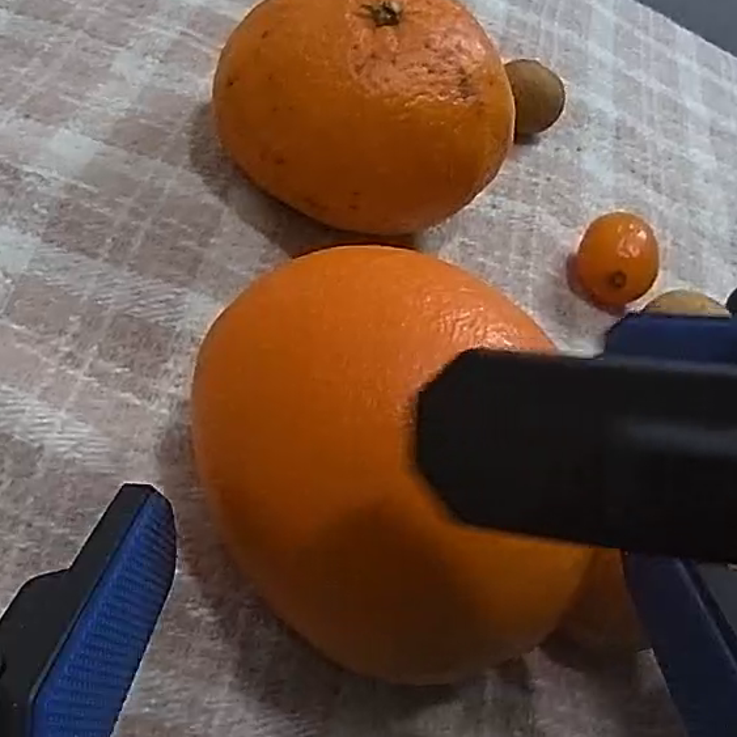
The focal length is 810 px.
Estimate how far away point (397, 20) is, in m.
0.176
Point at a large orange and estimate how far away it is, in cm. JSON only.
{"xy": [317, 365], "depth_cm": 11.3}
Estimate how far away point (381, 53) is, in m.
0.170
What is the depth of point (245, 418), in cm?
11.3
